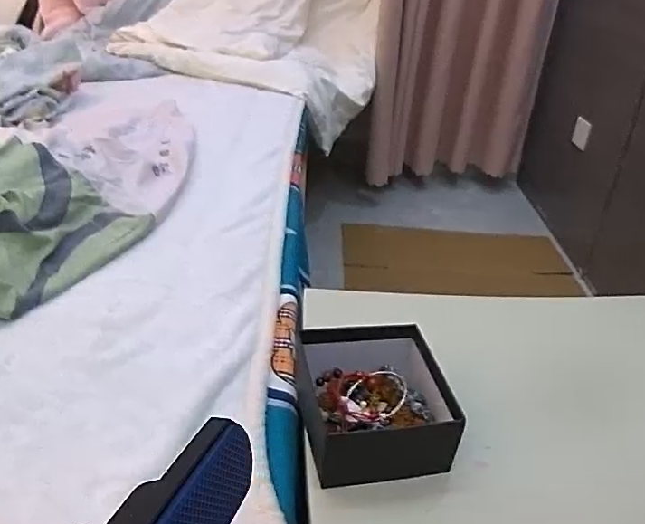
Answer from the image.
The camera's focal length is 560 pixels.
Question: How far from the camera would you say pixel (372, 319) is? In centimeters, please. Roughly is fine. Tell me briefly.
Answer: Pixel (372, 319) sits 56 centimeters from the camera.

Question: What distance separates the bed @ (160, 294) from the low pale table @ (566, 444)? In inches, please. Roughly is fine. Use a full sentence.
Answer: The real-world distance between the bed @ (160, 294) and the low pale table @ (566, 444) is approximately 17 inches.

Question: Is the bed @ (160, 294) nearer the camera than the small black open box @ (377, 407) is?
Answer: Nope.

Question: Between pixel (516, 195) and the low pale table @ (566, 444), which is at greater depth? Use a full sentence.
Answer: Ranking pixel (516, 195) and the low pale table @ (566, 444) by depth, the farther comes out as pixel (516, 195).

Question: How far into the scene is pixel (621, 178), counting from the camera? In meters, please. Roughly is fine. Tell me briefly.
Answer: The depth of pixel (621, 178) is 1.30 meters.

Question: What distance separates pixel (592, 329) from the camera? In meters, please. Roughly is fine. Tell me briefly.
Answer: The distance from the camera to pixel (592, 329) is 0.56 meters.

